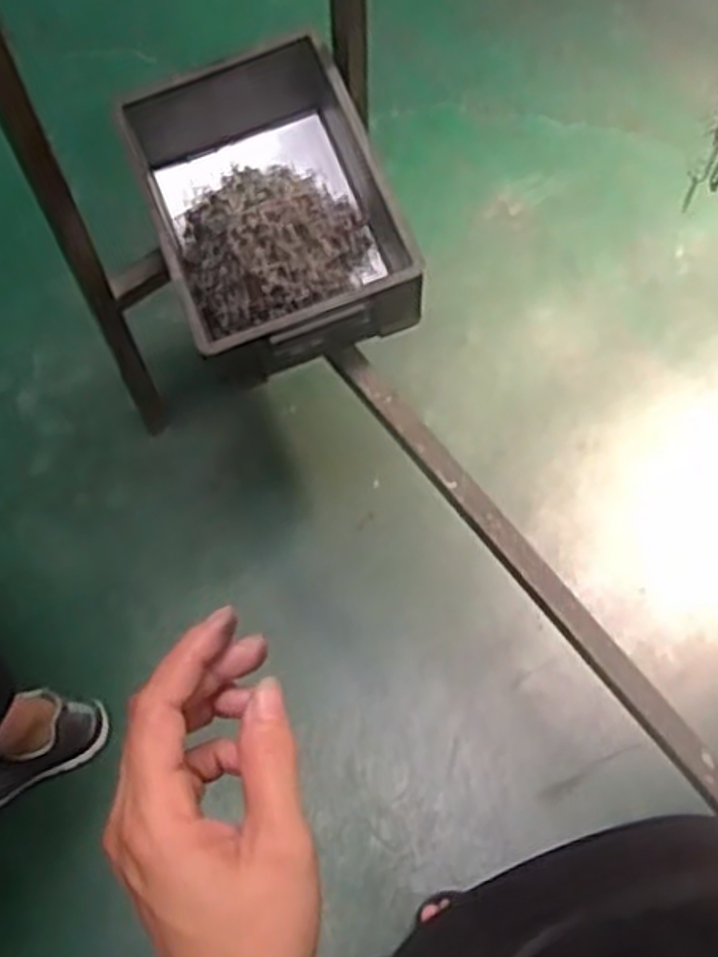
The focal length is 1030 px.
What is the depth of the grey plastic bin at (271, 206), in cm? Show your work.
Endpoints: (223, 64), (333, 352)
Actual size ≈ 34.1 cm
Size in the image = √((333 - 223)² + (352 - 64)²) = 308 px
Depth = focal length × actual size / size in the image = 1030 × 34.1 / 308 = 114.0 cm
